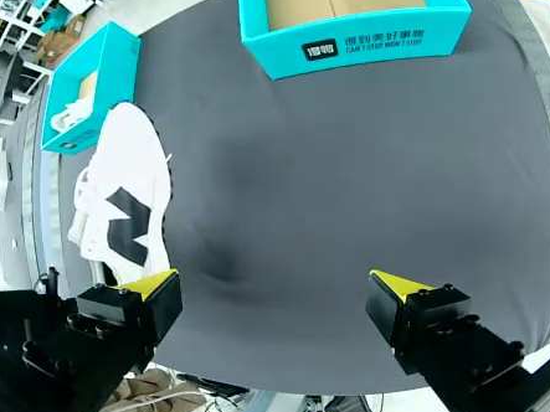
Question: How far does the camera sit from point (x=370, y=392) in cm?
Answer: Around 41.3 cm.

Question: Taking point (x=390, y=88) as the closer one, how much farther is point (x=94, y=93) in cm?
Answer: Around 6.7 cm.

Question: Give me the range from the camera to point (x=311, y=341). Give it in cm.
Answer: Around 45.3 cm.

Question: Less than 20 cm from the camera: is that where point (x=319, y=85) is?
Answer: No.

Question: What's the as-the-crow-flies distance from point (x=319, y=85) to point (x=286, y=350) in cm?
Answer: Around 51.9 cm.

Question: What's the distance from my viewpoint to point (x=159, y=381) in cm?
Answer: Around 147.1 cm.

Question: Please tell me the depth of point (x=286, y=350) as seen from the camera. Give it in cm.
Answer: Around 46.9 cm.

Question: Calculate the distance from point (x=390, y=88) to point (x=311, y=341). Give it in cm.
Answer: Around 49.2 cm.

